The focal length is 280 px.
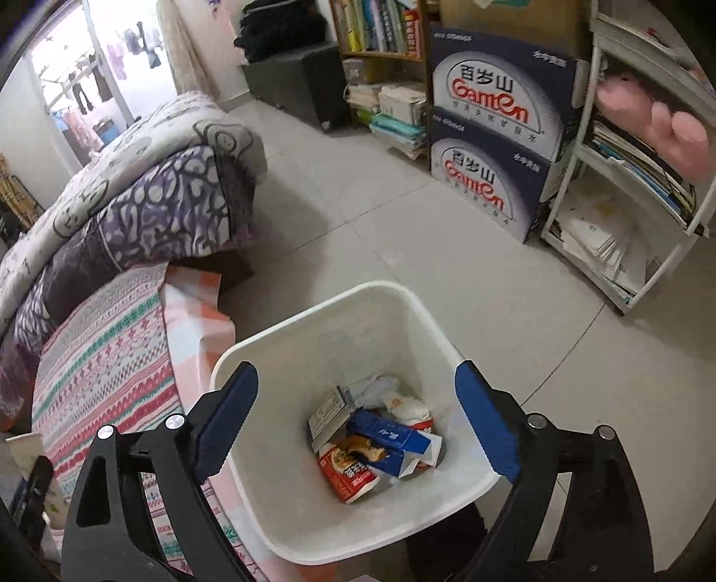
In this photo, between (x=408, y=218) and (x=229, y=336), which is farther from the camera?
(x=408, y=218)

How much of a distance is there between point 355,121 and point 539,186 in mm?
868

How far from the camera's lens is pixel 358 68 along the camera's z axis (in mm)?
759

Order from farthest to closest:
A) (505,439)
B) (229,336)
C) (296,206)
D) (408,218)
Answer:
(296,206) → (408,218) → (229,336) → (505,439)

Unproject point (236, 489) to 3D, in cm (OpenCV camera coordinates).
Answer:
(-10.7, 17.3, 18.1)

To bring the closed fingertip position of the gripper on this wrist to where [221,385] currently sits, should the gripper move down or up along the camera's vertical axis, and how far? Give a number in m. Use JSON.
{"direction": "down", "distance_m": 0.056}

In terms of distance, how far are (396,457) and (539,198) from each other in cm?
57.4

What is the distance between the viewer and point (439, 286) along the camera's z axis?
57.8 cm

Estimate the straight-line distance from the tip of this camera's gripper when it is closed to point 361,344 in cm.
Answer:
19.9

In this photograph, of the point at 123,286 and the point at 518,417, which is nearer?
the point at 518,417

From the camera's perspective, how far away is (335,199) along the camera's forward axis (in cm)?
79.1

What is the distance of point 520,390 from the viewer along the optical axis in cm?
43.0

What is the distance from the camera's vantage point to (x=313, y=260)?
0.668m

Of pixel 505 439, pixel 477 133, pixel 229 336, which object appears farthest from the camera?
pixel 477 133

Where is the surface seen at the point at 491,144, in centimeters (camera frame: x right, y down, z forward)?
(30.4, -33.7, 50.9)

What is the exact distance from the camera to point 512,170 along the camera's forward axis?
501 mm

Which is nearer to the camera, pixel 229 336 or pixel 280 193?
pixel 229 336

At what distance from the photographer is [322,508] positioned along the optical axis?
28.1 cm

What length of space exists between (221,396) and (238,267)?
60.0 centimetres

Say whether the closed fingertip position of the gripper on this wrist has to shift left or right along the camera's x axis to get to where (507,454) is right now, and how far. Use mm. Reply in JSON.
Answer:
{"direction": "right", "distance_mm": 41}

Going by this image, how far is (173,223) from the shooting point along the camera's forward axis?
0.400m

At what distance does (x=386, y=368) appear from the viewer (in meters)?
0.408

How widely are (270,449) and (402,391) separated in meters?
0.225

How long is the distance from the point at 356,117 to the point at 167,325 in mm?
1089

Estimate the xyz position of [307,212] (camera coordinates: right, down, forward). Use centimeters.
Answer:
(-14.7, -23.5, 77.9)

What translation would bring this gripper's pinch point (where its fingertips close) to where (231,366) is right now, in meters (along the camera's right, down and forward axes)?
(-0.131, 0.039, 0.126)

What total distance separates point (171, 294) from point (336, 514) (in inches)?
15.35
